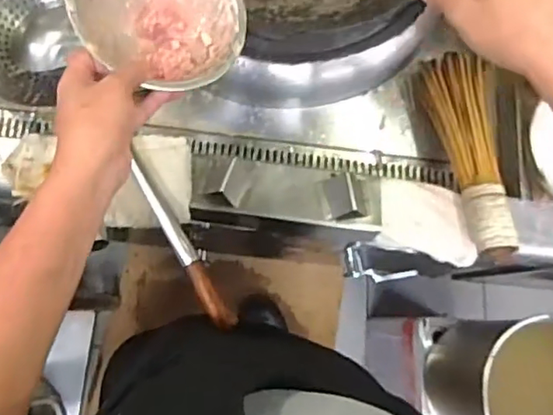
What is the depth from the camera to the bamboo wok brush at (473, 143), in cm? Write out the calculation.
Opposite edges: (449, 51), (481, 255)
Real size parallel to the image plane ≈ 27.3 cm
Size in the image = √((481 − 449)² + (255 − 51)²) = 206 px
Focal length ≈ 580 px
Distance = focal length × real size ÷ size in the image = 580 × 27.3 ÷ 206 = 76.9 cm
